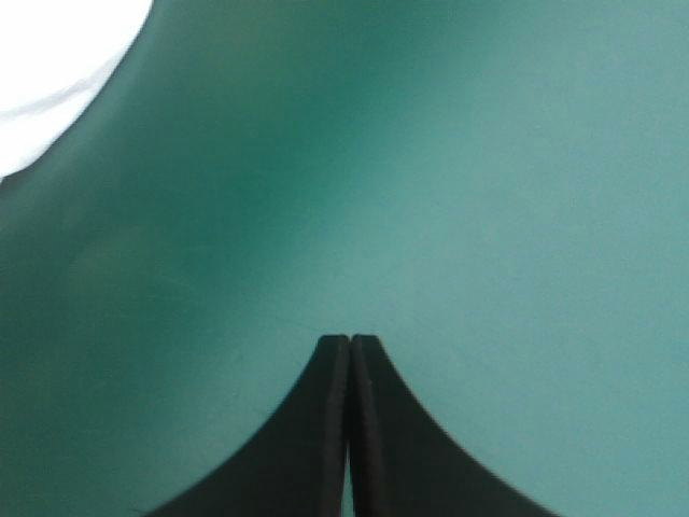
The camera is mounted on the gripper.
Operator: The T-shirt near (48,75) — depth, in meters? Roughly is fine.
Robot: 0.34
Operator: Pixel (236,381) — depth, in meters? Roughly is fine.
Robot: 0.32
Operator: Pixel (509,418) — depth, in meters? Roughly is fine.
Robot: 0.31
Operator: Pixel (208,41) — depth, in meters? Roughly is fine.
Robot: 0.37
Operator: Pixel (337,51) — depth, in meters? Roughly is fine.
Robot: 0.37
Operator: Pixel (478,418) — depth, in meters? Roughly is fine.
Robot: 0.31
